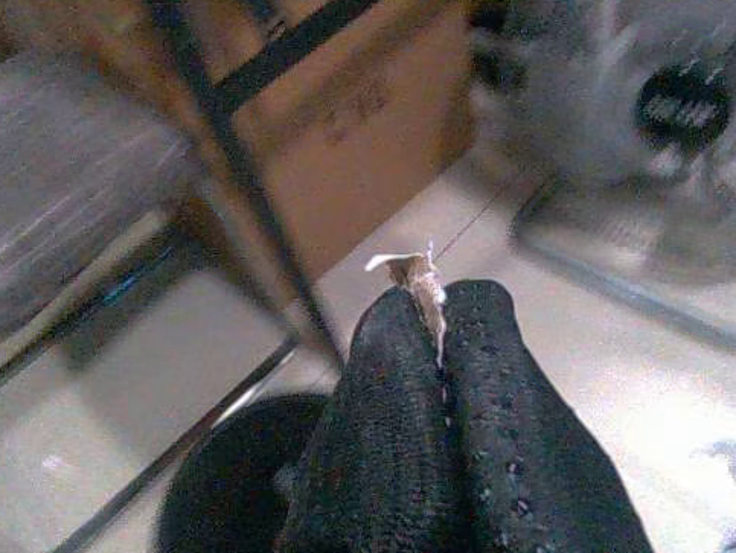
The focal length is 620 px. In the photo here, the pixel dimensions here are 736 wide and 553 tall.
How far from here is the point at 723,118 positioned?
0.671m

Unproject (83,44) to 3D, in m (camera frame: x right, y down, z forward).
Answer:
(-0.389, -0.316, 0.843)

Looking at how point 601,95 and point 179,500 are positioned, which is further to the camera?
point 601,95

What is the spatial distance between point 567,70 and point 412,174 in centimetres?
38.0

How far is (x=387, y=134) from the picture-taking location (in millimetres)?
1001

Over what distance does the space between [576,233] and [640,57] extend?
352 mm

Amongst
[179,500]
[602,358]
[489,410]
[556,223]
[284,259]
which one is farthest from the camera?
[556,223]

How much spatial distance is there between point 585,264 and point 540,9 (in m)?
0.388

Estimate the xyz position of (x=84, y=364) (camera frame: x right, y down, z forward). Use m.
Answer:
(-0.475, 0.148, 1.041)

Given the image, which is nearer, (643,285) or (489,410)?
(489,410)

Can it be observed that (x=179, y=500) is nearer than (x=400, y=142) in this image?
Yes

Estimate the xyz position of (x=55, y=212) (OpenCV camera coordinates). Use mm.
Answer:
(-319, -65, 634)

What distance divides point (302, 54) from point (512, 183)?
0.584m

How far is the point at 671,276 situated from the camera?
36.55 inches

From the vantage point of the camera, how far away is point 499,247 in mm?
1025

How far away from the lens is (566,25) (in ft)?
2.470

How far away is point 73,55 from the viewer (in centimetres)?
86.3

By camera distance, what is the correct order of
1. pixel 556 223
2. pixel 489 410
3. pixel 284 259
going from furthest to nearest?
1. pixel 556 223
2. pixel 284 259
3. pixel 489 410

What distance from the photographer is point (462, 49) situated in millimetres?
1032

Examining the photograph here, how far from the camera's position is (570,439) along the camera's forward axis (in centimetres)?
6.3

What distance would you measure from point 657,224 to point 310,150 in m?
0.559

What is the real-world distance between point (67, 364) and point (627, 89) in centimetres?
94.9

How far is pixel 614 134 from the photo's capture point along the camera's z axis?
0.760m
